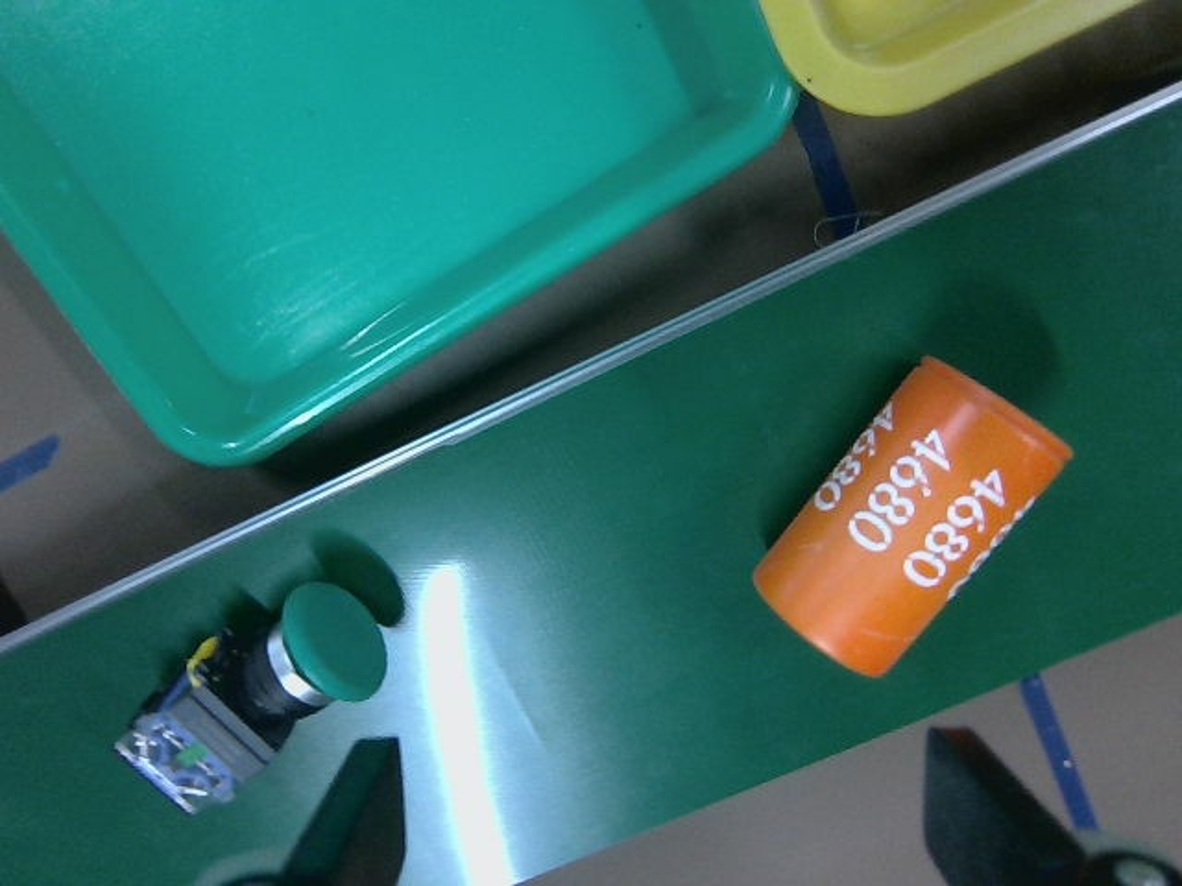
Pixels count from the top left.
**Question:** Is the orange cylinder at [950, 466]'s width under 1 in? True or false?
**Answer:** False.

